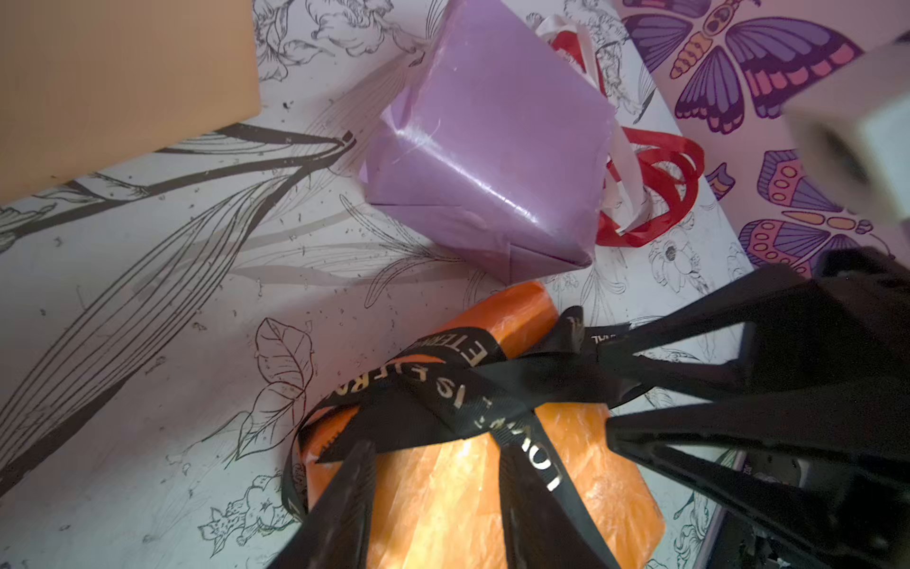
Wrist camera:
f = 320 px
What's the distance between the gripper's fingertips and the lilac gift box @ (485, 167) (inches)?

The distance from the fingertips to the lilac gift box @ (485, 167) is 5.1 in.

